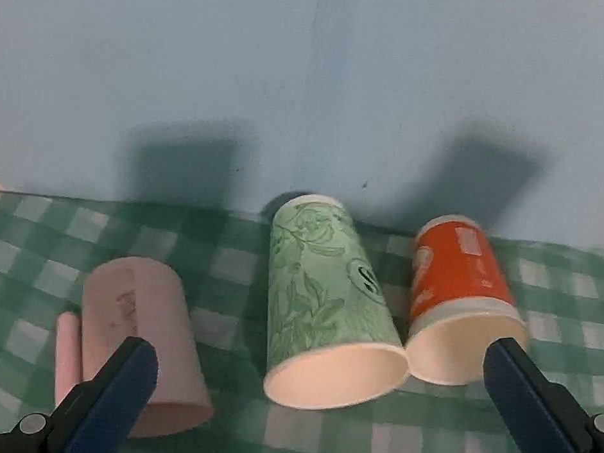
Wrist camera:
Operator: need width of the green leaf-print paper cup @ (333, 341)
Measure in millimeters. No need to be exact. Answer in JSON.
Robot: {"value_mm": 67}
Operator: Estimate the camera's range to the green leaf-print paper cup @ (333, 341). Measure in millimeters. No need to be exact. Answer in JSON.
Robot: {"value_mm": 183}
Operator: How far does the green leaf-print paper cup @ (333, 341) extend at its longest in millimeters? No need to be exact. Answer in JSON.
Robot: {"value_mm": 134}
